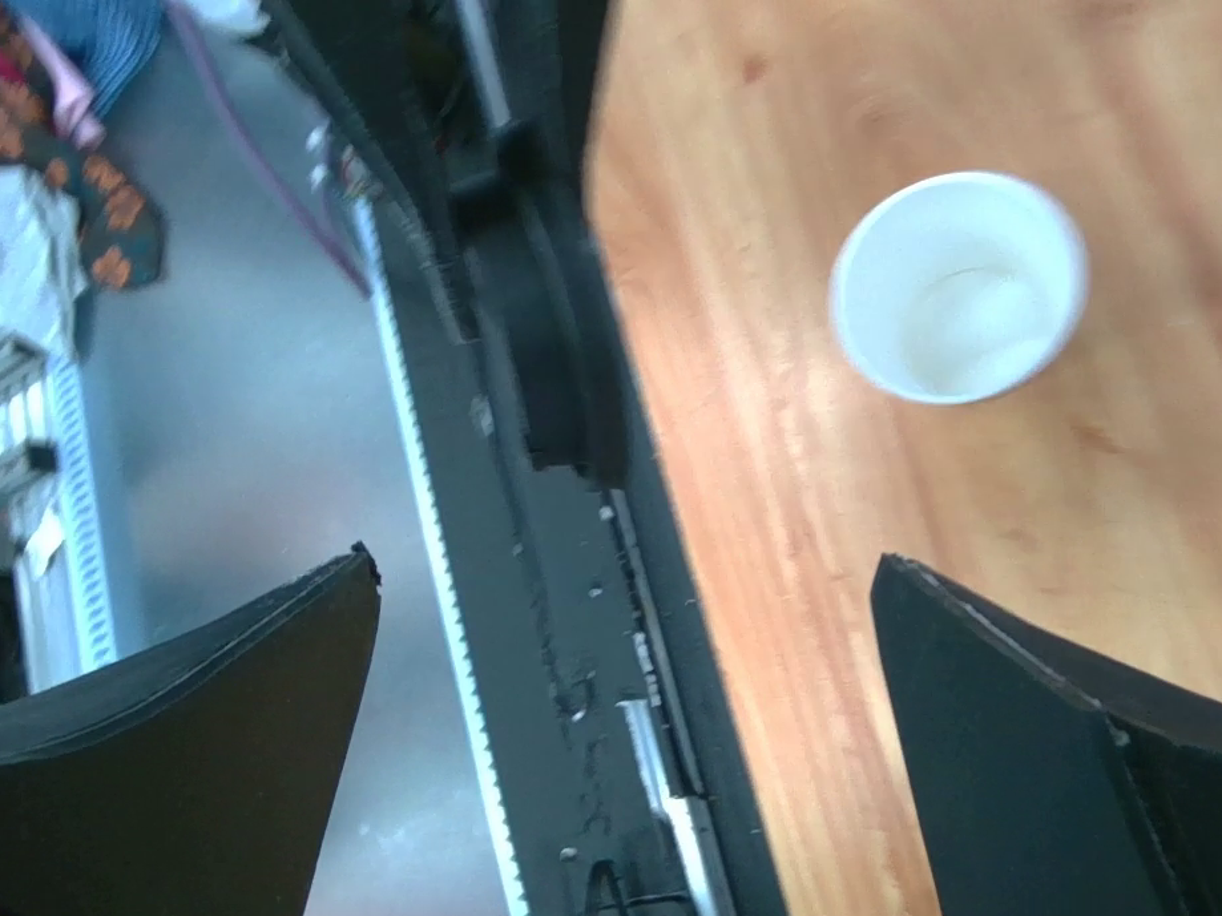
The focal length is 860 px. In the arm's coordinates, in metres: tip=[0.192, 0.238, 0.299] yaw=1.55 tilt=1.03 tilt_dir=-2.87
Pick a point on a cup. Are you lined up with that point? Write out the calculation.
Cup: pixel (963, 263)
Where the gripper would land, going straight down: (895, 551)
Gap right in the picture ~ 0.037 m
Gap up in the picture ~ 0.133 m
Picture right, in the arm's axes = (cos(yaw), sin(yaw)) = (cos(1.55), sin(1.55)) = (0.021, 1.000)
Picture up, in the arm's axes = (-sin(yaw), cos(yaw)) = (-1.000, 0.021)
Move = gap right * picture right + gap up * picture up = 0.037 * (0.021, 1.000) + 0.133 * (-1.000, 0.021) = (-0.132, 0.040) m
New position = tip + move = (0.192, 0.238) + (-0.132, 0.040) = (0.060, 0.278) m
Distance to move = sqrt((-0.132)**2 + 0.040**2) = 0.138 m
Lined up (within 0.02 m)? 0.138 >= 0.02, so no
